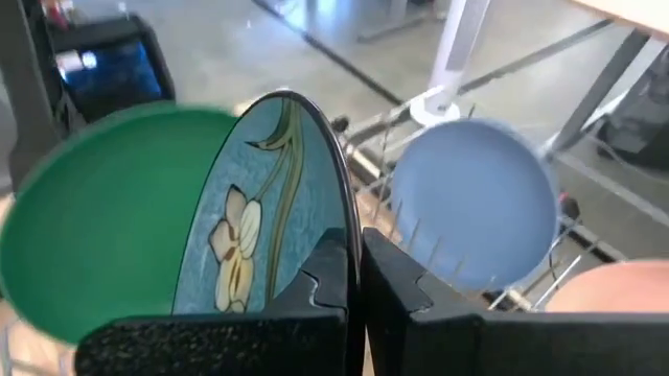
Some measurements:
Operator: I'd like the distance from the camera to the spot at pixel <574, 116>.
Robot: about 175 centimeters
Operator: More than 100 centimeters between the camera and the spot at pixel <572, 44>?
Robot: yes
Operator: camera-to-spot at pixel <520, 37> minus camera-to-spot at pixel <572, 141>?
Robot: about 83 centimeters
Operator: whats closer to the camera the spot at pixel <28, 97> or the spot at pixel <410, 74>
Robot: the spot at pixel <28, 97>
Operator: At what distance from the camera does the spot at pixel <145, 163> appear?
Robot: about 28 centimeters
